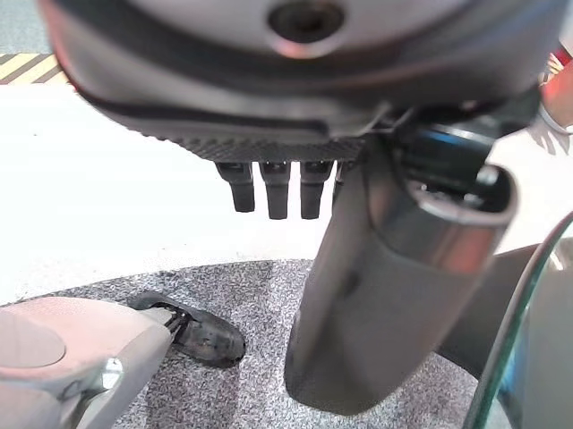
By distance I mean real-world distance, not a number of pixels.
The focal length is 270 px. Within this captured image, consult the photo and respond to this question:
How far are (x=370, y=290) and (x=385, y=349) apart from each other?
2.1 centimetres

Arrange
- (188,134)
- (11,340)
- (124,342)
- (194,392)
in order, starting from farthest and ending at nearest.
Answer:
1. (194,392)
2. (124,342)
3. (11,340)
4. (188,134)

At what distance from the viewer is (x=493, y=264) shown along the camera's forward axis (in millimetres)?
367

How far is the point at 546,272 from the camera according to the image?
20.4cm

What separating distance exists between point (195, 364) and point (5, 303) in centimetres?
29.9

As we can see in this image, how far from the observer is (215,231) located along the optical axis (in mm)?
514

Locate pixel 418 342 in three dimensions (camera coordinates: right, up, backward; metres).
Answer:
(0.029, -0.029, -0.067)

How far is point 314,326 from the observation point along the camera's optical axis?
76 mm

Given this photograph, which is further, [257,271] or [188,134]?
[257,271]

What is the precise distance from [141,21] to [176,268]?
48.9cm

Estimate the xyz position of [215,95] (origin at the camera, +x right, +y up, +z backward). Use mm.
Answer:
(-15, 24, -49)

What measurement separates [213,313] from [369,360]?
44.4 cm

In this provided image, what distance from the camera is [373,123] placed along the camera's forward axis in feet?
0.181

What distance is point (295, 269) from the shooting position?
53.1 cm

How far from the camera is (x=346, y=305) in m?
0.065

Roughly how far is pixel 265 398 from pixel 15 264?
1.480 ft

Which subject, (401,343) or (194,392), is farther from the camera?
(194,392)

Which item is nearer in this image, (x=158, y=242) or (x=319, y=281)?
(x=319, y=281)

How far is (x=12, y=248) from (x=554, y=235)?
702 millimetres

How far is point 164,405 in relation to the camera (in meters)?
0.415

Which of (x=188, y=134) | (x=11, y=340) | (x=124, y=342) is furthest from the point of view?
(x=124, y=342)

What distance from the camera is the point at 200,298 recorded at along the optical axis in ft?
1.546

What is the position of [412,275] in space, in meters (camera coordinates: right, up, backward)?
(0.024, -0.010, -0.057)
